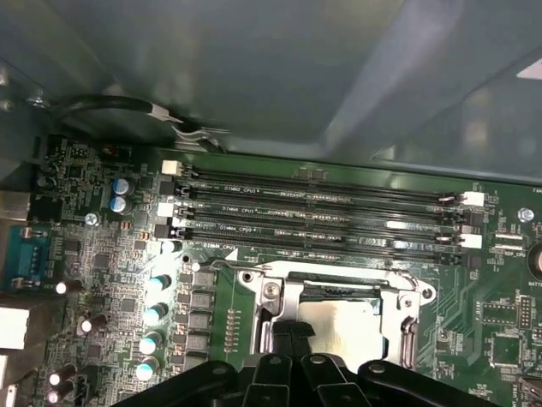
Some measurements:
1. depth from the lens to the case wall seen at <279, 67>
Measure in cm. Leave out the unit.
9.8
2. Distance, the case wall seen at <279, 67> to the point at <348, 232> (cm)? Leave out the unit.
10.3
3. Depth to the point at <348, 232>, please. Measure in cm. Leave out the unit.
17.7
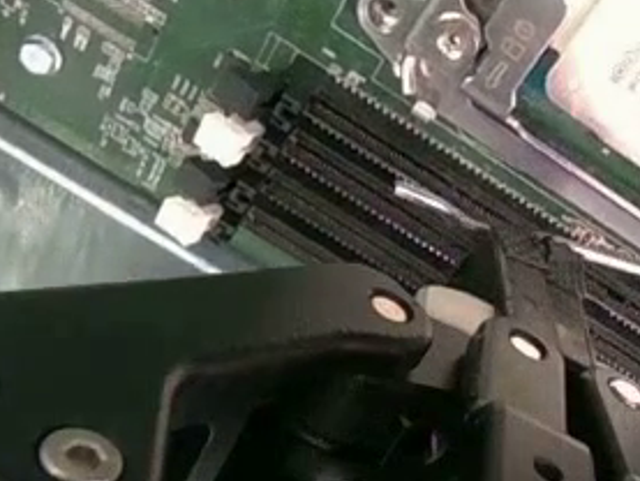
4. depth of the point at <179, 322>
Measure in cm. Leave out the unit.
9.2
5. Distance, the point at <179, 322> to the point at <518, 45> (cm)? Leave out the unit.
8.4
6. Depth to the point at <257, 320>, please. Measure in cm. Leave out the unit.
9.7
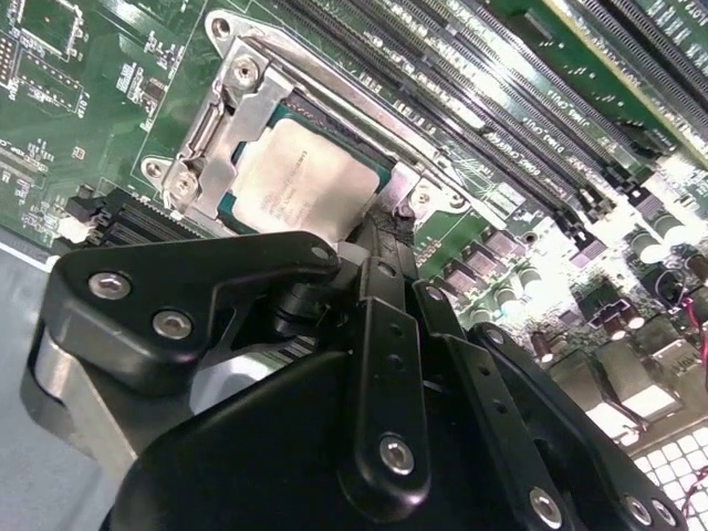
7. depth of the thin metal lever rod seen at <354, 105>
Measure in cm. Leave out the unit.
13.9
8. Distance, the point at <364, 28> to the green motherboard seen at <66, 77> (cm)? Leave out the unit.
9.8
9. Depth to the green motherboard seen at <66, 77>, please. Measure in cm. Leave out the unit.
14.2
